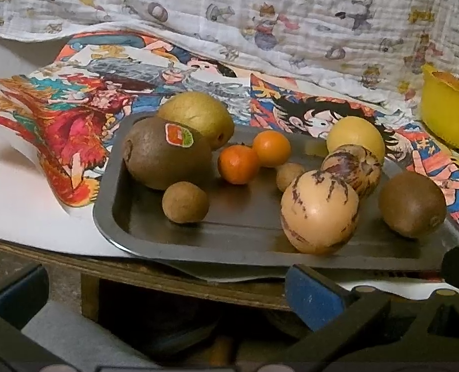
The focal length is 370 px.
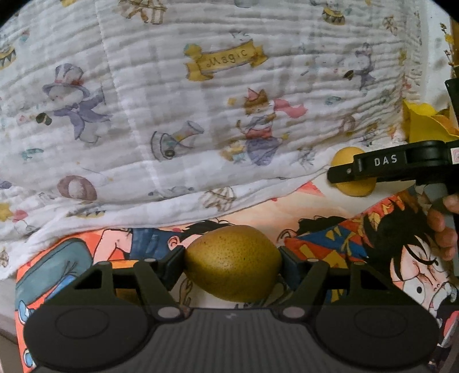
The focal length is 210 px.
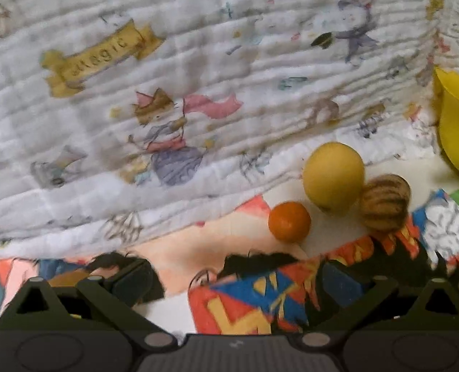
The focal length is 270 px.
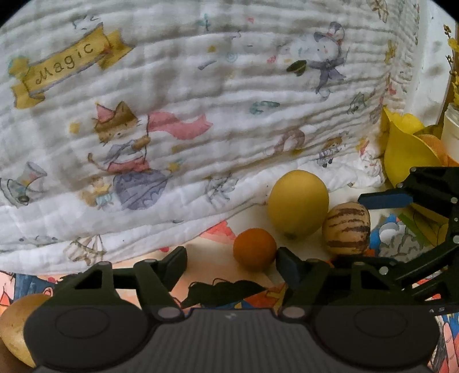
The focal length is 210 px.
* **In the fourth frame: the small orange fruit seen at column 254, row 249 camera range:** 15.2 centimeters
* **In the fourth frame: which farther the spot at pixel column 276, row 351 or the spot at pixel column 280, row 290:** the spot at pixel column 280, row 290
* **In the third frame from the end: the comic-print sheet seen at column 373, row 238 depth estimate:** 17.7 centimeters
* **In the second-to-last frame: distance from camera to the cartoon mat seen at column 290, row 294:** 17.5 centimeters
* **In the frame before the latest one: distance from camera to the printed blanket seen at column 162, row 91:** 15.7 centimeters
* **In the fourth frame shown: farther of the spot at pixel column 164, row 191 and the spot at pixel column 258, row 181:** the spot at pixel column 258, row 181
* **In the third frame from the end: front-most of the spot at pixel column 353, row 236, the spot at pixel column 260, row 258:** the spot at pixel column 260, row 258
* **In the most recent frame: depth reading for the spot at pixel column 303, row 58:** 12.6 centimeters
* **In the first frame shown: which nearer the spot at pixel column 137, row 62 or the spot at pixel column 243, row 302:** the spot at pixel column 243, row 302
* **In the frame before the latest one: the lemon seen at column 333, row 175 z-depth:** 20.2 centimeters
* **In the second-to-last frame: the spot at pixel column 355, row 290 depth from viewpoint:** 9.3 centimeters
